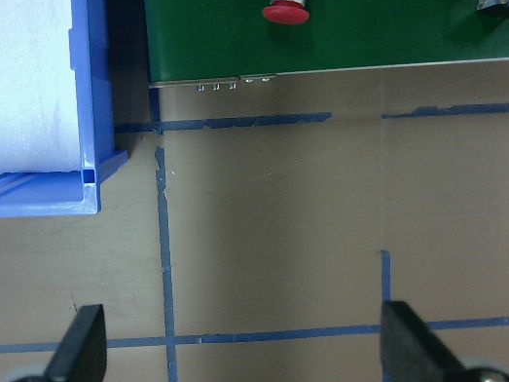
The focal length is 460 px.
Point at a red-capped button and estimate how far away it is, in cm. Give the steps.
Location: (286, 13)
Edges: (263, 9), (308, 15)
Size in the image = √((308 − 263)² + (15 − 9)²) = 45 px
Real size ≈ 3.9 cm
Depth = focal length × real size / size in the image = 460 × 3.9 / 45 = 39.9 cm
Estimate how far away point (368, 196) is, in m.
0.494
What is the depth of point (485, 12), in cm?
39.6
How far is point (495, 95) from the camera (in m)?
0.480
